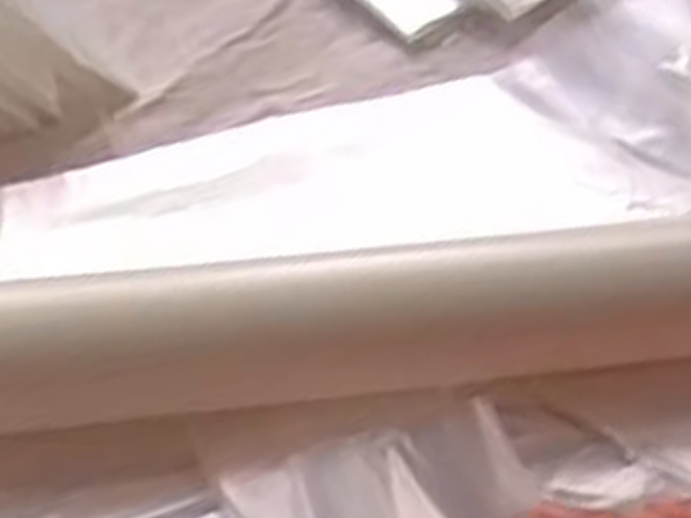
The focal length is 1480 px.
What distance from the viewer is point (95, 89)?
48.2cm

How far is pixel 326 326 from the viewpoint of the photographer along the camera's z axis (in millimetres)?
406

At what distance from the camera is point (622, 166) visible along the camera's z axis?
0.455 metres

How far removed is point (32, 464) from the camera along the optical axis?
39.5 centimetres

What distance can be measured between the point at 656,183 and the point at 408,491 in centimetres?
13.6

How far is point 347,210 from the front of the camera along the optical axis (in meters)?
0.443

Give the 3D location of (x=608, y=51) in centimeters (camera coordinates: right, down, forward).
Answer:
(8.4, -6.7, 46.8)

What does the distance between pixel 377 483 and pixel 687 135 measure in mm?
155

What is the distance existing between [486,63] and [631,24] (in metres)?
0.052

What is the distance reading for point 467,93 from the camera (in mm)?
477

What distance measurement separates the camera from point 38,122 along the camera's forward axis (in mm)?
480

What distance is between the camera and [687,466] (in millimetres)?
388

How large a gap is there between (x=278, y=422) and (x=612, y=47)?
166 millimetres

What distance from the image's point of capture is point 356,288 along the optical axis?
0.409 m

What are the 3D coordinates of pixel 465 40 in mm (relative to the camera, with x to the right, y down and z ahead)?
(41, -74, 503)

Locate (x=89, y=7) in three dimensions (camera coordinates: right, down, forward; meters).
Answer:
(-0.085, -0.085, 0.518)
